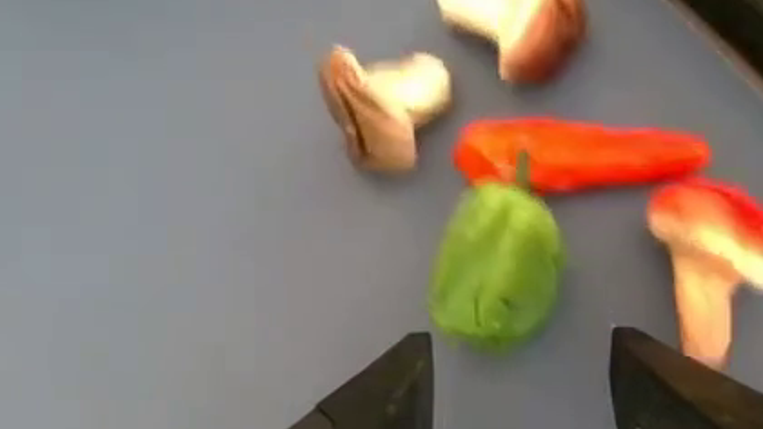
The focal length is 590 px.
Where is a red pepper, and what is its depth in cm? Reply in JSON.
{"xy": [585, 155], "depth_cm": 13.1}
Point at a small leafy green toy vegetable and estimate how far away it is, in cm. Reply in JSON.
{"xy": [500, 255], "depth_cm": 11.4}
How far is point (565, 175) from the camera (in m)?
0.132
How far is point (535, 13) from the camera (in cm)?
13.1
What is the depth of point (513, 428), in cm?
12.9
